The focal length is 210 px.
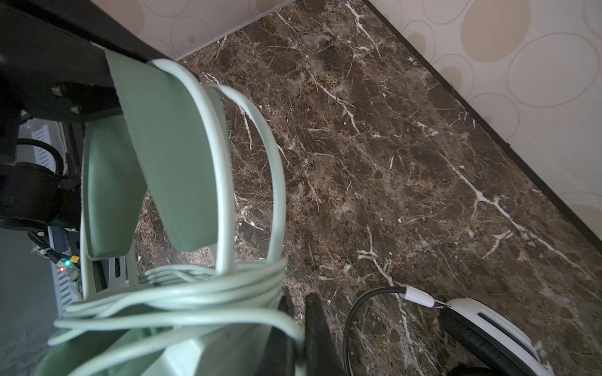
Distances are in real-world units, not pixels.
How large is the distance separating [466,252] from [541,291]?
11.4cm

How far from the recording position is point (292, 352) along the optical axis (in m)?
0.06

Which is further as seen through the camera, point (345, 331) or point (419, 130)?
point (419, 130)

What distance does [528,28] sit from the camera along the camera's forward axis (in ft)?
1.06

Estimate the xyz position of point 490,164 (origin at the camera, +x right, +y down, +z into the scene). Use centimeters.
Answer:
(35.0, -3.6, 38.9)

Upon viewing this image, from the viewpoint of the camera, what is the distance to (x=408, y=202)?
380 millimetres

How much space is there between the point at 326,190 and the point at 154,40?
0.55m

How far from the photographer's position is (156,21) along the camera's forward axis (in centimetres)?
49.4

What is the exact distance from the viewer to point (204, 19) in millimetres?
540

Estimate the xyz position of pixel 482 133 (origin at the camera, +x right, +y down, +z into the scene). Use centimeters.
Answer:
(35.1, -9.3, 40.8)

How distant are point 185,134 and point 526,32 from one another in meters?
0.51

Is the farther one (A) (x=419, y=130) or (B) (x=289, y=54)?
(B) (x=289, y=54)

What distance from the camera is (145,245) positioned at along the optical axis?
1.291 ft

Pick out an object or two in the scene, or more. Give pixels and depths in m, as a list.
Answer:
- white-and-black headphones (488, 328): 0.244 m

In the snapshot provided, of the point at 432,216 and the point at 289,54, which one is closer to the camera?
the point at 432,216

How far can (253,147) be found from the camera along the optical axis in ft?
1.43

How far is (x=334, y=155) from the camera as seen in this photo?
417mm

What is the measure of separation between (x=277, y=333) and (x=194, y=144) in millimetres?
81
